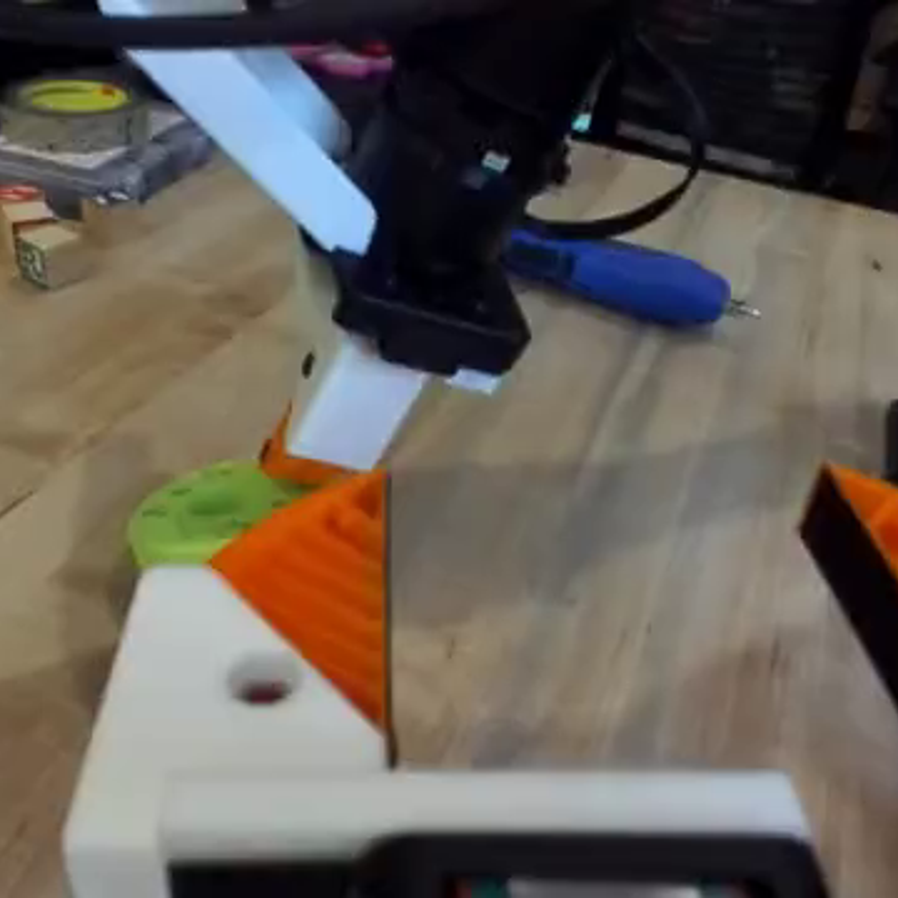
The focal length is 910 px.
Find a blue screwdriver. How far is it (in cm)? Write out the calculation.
Location: (644, 283)
Edge pixels: (623, 313), (639, 247)
Size in the image = sqrt((639 - 623)^2 + (313 - 247)^2) = 68 px
Physical size ≈ 4.5 cm
Depth = focal length * physical size / size in the image = 910 * 4.5 / 68 = 60.2 cm
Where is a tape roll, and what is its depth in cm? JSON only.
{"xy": [68, 113], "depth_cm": 67.6}
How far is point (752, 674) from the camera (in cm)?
37.9
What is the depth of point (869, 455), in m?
0.52
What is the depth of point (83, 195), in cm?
65.7
